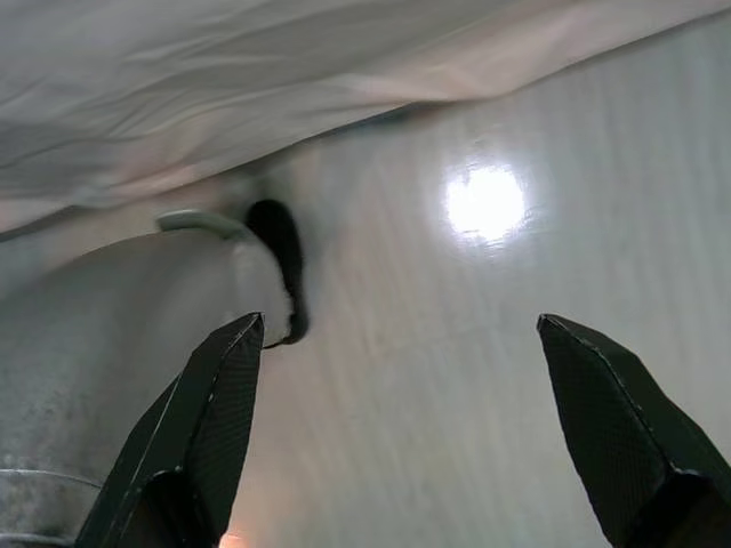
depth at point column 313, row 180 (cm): 59.3
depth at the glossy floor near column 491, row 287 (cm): 59.0
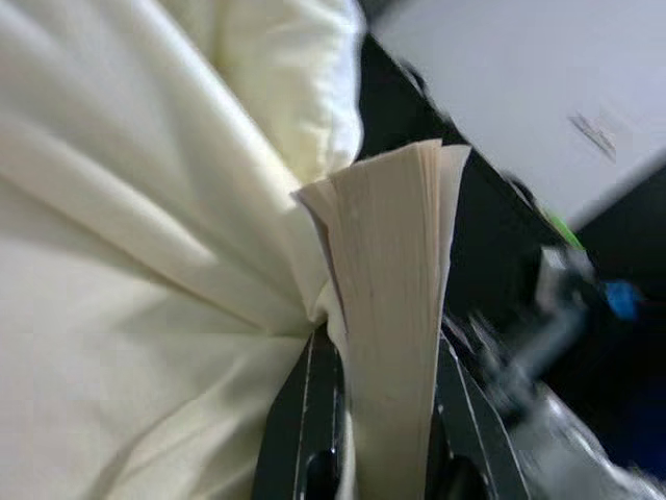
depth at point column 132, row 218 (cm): 9.2
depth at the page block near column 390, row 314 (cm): 7.4
